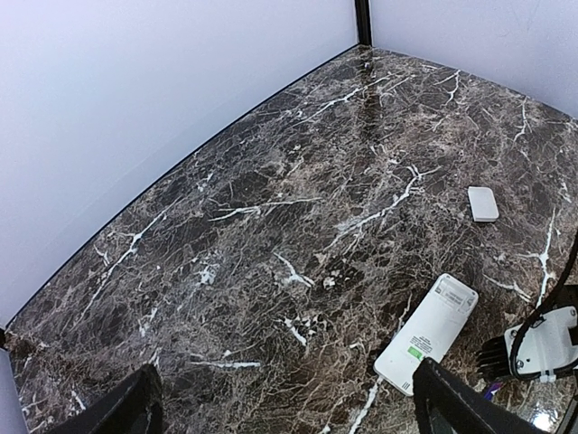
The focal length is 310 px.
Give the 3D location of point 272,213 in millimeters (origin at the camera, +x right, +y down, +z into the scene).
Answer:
(-13, -6, 443)

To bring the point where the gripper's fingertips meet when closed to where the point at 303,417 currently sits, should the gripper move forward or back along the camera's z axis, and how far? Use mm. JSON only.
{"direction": "forward", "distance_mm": 176}

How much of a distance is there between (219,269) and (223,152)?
0.25 metres

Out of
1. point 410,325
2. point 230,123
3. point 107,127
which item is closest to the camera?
point 410,325

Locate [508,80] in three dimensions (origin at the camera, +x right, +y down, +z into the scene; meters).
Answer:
(0.554, -0.338, 0.565)

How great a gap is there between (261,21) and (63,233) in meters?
0.59

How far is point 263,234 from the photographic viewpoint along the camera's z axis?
0.42 meters

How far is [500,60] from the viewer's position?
0.55 m

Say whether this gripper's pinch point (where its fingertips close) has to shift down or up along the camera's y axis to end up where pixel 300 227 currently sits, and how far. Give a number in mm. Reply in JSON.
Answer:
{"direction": "up", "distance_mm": 42}

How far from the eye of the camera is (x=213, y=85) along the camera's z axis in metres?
0.58

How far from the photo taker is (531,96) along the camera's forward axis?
537 mm

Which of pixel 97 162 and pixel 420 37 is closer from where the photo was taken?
pixel 97 162

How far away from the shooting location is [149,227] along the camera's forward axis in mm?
481

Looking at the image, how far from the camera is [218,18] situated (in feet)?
1.66

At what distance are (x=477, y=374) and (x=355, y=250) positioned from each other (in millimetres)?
208

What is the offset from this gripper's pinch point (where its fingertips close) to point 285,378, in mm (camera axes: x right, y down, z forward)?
(2, 115, 206)

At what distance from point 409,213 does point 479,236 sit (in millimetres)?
100

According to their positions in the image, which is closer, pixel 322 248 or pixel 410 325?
pixel 410 325

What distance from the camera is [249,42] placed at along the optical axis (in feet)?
1.91

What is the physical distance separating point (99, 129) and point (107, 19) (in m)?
0.19

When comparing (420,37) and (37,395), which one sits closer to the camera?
(37,395)

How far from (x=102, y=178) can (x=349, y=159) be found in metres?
0.43

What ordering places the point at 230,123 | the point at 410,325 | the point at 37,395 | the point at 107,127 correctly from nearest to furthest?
the point at 410,325
the point at 37,395
the point at 107,127
the point at 230,123

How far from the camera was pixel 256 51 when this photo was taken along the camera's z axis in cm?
60.2

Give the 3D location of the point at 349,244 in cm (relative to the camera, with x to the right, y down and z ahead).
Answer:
(8.6, 3.3, 38.4)

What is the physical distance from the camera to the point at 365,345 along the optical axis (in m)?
0.30

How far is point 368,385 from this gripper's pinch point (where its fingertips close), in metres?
0.23
